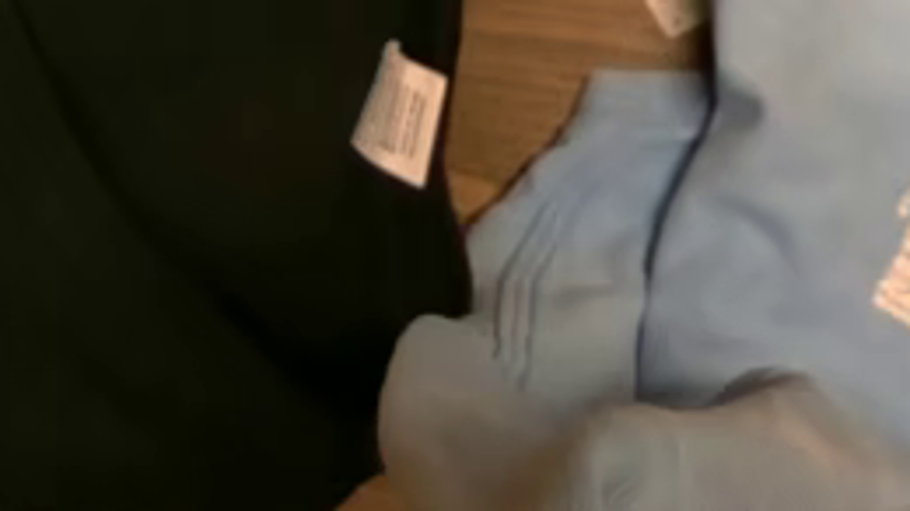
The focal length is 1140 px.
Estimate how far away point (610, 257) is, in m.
0.342
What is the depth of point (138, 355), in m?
0.249
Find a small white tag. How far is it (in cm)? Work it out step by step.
Position in the image: (400, 117)
Endpoints: (385, 169), (422, 67)
Size in pixels = sqrt((422 - 385)^2 + (169 - 67)^2) = 109 px
Physical size ≈ 2.5 cm
Depth = focal length * physical size / size in pixels = 1140 * 2.5 / 109 = 26.1 cm
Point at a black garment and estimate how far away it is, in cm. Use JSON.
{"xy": [19, 26], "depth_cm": 24.2}
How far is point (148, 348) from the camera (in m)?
0.249
